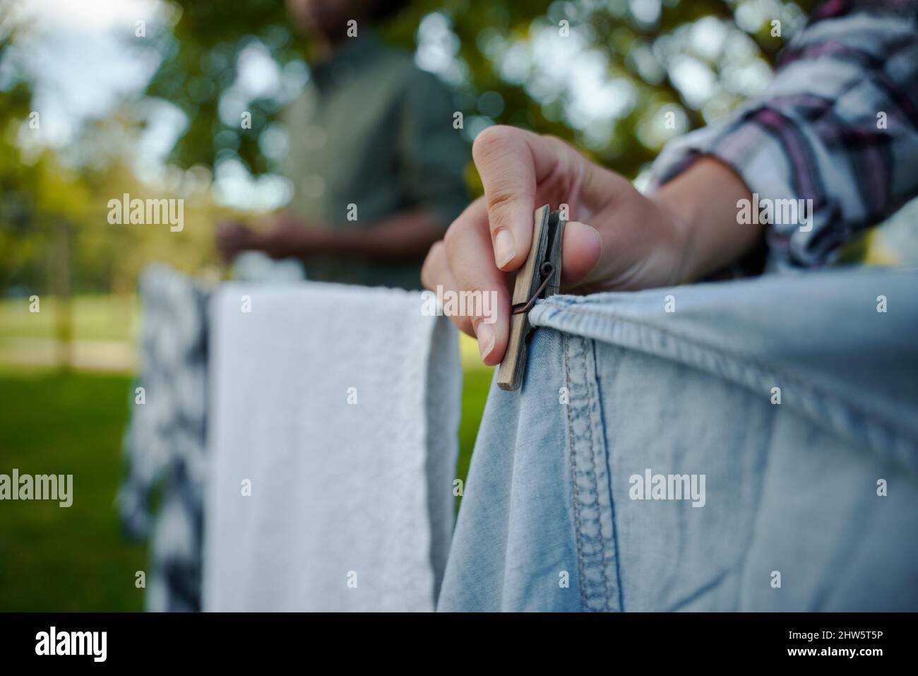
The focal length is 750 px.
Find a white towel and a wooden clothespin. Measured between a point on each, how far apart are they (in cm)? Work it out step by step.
White towel: pixel (328, 450), depth ≈ 46.7 cm
Wooden clothespin: pixel (532, 290), depth ≈ 29.9 cm
Offset in the image plane ≈ 14.2 cm
Depth offset = 46.7 − 29.9 = 16.8 cm
Straight-line distance = √(offset in the image plane² + depth offset²) = √(14.2² + 16.8²) = 22.0 cm
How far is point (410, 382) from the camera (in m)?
0.39
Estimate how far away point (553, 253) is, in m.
0.30
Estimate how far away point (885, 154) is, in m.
0.45
